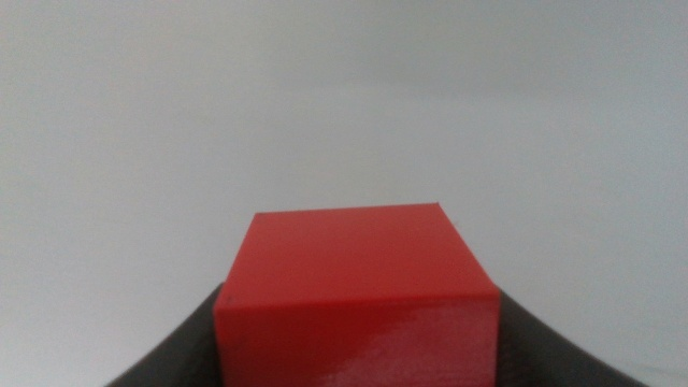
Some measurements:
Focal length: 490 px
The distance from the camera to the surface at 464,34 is 20.2 cm.
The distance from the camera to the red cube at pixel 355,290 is 9.0 cm.
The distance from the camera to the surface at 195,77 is 20.2 cm.
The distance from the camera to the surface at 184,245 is 22.1 cm.
